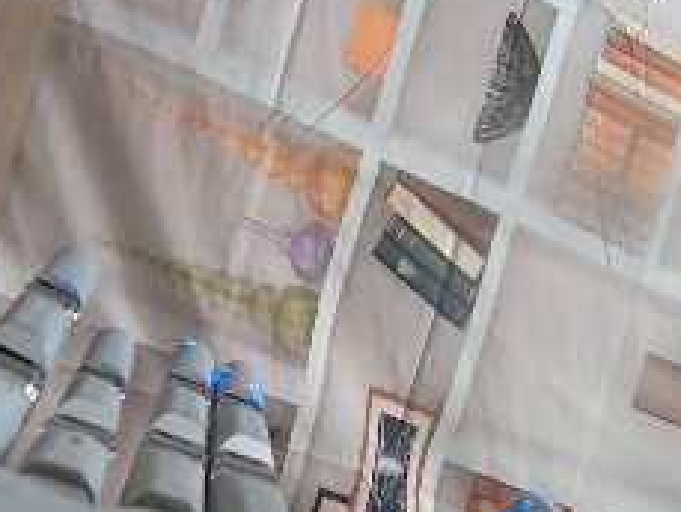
* **the bookshelf backdrop at (542, 87) range from camera (cm):** 64.0
* **depth reading for the spot at (19, 141) (cm):** 49.8
* **estimated 3D distance, the bookshelf backdrop at (542, 87) to the spot at (233, 34) (cm):** 27.8
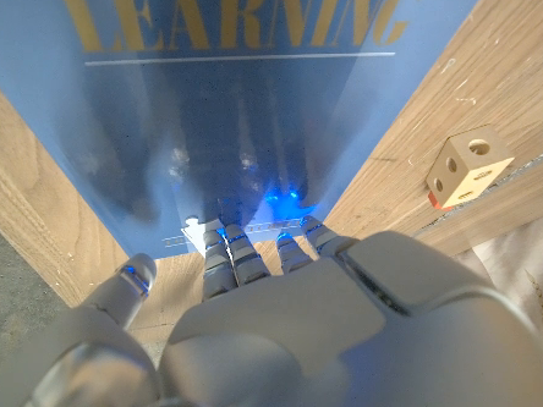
* **the blue cover at (232, 116) range from camera (cm):** 17.9
* **depth reading for the spot at (164, 64) (cm):** 13.8
* **estimated 3D distance, the spot at (99, 87) to the blue cover at (232, 116) (cm):** 7.7
